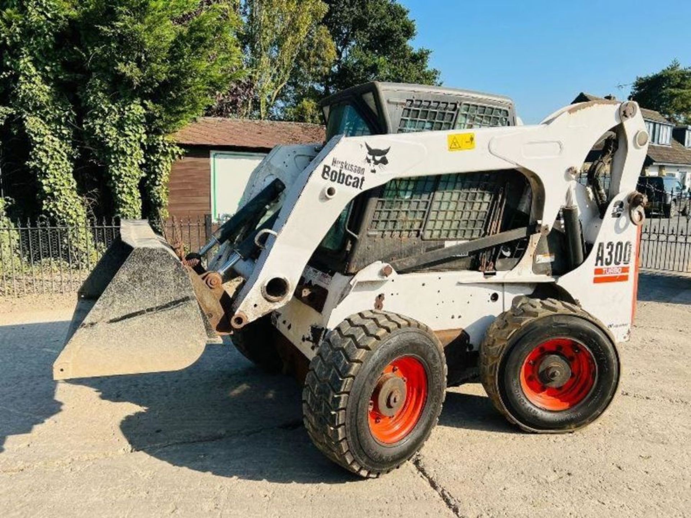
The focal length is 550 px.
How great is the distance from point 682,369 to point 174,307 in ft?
16.4

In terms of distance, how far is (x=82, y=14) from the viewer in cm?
1037

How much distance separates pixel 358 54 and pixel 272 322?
83.6 ft

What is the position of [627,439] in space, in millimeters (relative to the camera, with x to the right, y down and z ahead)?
(1980, 1266, 3871)

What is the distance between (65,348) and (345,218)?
1868 millimetres

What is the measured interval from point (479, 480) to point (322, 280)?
161 cm

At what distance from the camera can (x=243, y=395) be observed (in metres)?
4.71

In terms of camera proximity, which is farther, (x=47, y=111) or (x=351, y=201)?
(x=47, y=111)

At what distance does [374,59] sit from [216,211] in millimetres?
16416

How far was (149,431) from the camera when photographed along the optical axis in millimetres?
4008

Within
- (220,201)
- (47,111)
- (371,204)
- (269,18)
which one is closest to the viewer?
(371,204)

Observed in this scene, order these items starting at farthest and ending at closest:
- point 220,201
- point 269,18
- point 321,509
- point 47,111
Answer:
1. point 269,18
2. point 220,201
3. point 47,111
4. point 321,509

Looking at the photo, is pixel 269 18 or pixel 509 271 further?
pixel 269 18

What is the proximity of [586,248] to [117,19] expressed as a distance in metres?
9.74

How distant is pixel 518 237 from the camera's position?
3.99 m

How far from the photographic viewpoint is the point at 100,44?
10.5 metres

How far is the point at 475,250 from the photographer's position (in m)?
3.98

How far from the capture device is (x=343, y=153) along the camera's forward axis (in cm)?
328

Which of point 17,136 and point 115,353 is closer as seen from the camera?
point 115,353

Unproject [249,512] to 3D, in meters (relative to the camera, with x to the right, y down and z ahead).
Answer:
(-0.52, 1.38, 2.99)

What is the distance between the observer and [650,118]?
36719 mm

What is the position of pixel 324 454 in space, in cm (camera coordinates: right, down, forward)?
(-12, 114, 322)

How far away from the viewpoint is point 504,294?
4051 mm
